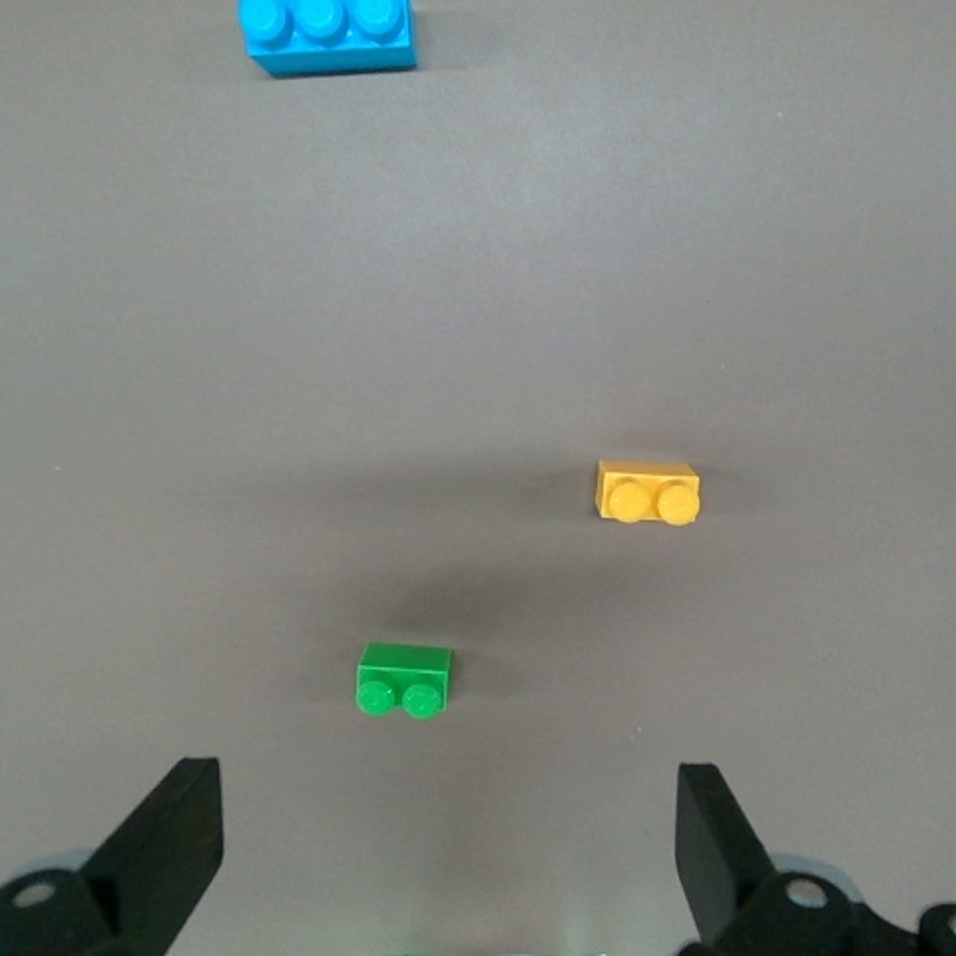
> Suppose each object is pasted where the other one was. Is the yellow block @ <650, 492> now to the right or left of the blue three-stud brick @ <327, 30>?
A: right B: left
B
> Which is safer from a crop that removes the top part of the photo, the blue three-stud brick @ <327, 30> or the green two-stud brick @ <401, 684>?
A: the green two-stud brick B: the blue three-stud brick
A
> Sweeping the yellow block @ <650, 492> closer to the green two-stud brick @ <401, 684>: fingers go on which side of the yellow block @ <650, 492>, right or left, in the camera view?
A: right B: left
A
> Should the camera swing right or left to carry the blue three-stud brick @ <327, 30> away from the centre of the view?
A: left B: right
B
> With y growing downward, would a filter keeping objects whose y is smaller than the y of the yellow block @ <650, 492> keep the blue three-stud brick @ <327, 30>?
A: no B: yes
B
